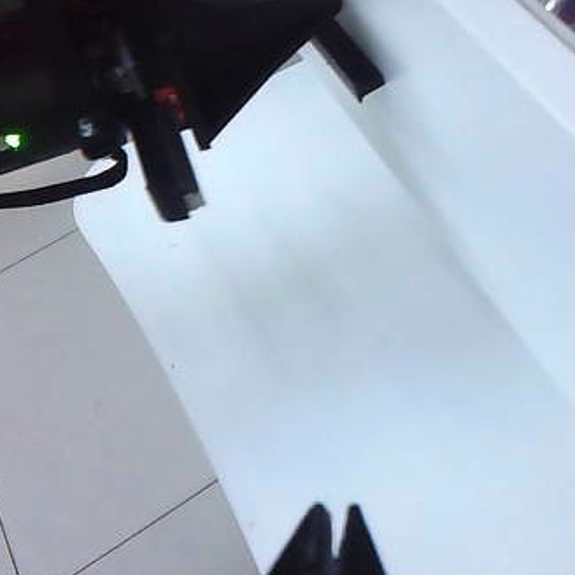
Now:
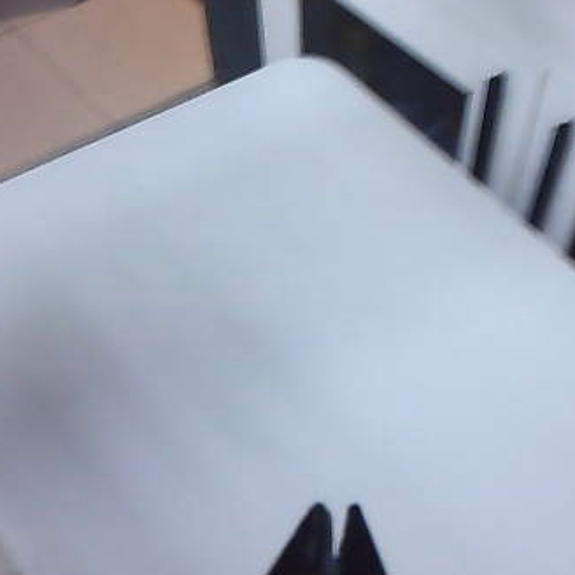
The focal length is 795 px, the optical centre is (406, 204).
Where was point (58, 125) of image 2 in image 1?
hidden
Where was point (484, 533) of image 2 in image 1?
out of view
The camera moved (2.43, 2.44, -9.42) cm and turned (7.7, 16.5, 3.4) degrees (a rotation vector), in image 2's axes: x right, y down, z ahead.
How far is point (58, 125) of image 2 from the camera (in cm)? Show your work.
Match in image 1: hidden, so can't triangulate
Estimated depth ≈ 176.7 cm
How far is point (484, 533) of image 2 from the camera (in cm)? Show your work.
Match in image 1: out of view, so can't triangulate
Estimated depth ≈ 51.5 cm
